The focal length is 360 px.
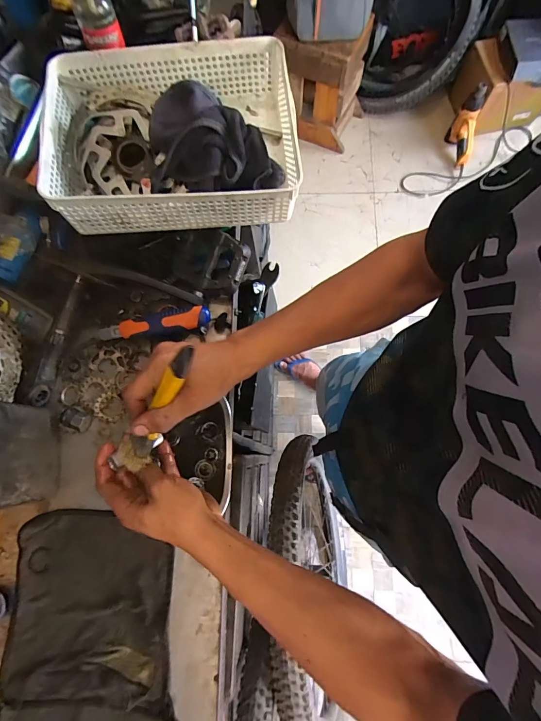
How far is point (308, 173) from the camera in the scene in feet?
5.20

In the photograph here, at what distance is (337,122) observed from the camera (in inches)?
61.52

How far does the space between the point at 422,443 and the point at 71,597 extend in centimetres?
50.7

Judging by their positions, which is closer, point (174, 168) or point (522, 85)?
point (174, 168)

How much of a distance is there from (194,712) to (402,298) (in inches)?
22.26

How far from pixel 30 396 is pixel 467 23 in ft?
6.65

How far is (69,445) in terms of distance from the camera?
1.772ft

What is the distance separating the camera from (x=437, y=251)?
12.07 inches

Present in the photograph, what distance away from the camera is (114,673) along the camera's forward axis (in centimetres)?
45.9

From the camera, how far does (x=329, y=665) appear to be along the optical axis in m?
0.30

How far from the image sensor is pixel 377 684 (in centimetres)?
28.7

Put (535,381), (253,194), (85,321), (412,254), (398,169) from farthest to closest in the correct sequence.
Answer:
(398,169) > (85,321) > (253,194) > (412,254) > (535,381)

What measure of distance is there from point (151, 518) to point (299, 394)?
41.84 inches

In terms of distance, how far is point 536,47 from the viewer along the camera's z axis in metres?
1.34

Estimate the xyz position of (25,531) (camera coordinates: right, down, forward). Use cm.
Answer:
(-34.7, 24.3, 50.7)

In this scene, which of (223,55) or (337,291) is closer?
(337,291)

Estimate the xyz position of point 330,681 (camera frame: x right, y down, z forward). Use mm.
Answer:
(50, 267, 297)

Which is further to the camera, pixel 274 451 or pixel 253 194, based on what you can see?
pixel 274 451

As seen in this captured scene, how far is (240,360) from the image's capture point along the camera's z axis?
38.6 cm

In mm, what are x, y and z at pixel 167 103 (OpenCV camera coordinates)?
(-133, -333, 463)

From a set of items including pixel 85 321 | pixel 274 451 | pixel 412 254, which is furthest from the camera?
pixel 274 451

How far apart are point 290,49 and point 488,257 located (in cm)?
151.5

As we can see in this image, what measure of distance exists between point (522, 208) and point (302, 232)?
4.467ft
